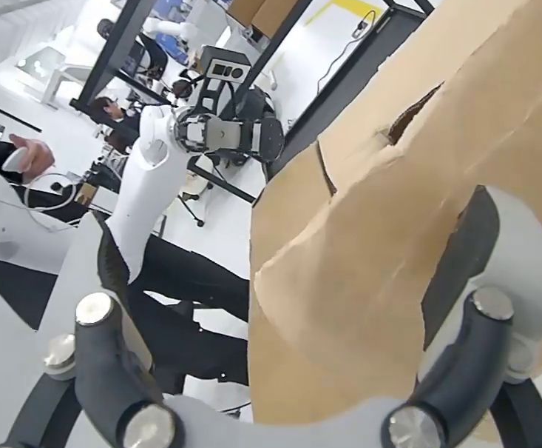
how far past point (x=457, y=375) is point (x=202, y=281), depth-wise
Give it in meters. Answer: Roughly 0.940 m
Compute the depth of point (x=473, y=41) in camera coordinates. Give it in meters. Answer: Roughly 0.250 m
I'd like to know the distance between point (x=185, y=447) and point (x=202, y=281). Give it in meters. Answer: Roughly 0.961 m
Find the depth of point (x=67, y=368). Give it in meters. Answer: Roughly 0.080 m
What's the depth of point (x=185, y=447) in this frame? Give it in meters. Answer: Roughly 0.067 m
